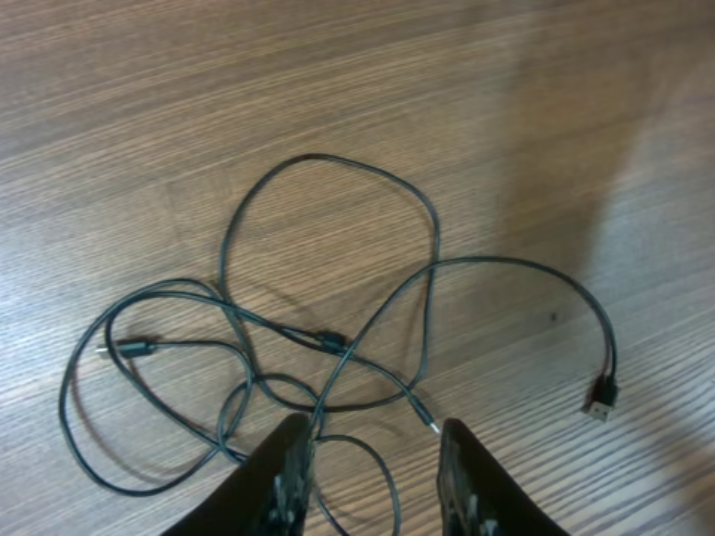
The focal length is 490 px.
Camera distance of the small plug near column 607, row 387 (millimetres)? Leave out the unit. 366
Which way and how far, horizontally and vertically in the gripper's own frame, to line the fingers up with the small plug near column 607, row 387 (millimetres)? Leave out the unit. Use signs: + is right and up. 172, -170
